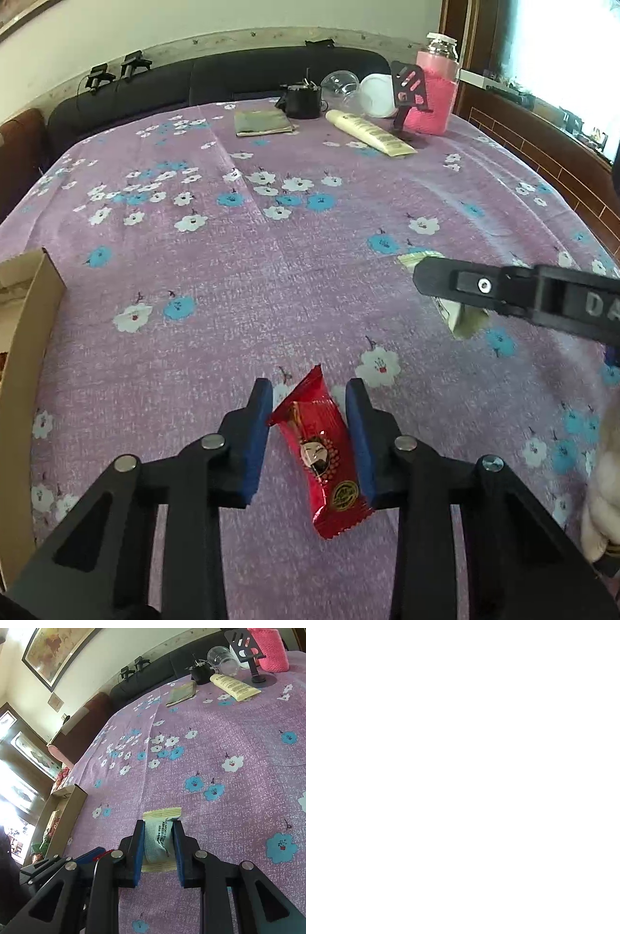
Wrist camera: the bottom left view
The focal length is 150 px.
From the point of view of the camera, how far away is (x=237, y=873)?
5.9 centimetres

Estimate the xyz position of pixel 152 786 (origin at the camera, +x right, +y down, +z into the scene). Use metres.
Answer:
(0.000, 0.007, 0.212)

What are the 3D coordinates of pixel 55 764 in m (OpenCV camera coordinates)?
(-2.114, -0.370, 2.881)

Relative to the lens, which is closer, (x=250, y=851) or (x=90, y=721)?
(x=250, y=851)

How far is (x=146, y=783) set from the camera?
22.2 centimetres

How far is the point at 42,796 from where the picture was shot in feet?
8.310

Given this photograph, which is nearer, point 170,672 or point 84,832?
point 84,832

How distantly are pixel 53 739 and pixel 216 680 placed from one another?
4.541ft

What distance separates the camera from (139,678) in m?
1.230

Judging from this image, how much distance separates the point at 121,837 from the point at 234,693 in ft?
0.955

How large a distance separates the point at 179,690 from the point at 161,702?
0.066 meters

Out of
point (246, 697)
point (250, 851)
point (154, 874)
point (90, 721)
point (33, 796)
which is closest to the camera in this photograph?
point (250, 851)

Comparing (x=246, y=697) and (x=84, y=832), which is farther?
(x=84, y=832)

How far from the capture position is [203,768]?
6.93 inches

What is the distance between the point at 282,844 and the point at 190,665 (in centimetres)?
135.9

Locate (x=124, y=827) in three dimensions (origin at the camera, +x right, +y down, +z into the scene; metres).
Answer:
(-0.039, 0.062, 0.197)

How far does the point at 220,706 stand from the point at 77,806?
13.53 inches

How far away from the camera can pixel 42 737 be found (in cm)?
265.8

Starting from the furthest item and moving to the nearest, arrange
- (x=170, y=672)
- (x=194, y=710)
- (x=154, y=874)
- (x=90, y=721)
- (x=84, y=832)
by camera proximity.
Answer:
(x=90, y=721) → (x=170, y=672) → (x=194, y=710) → (x=84, y=832) → (x=154, y=874)

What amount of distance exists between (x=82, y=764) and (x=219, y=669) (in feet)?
1.678

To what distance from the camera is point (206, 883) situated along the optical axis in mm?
54

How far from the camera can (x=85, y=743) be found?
4.656 feet

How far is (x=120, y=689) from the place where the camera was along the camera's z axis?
1.390 meters
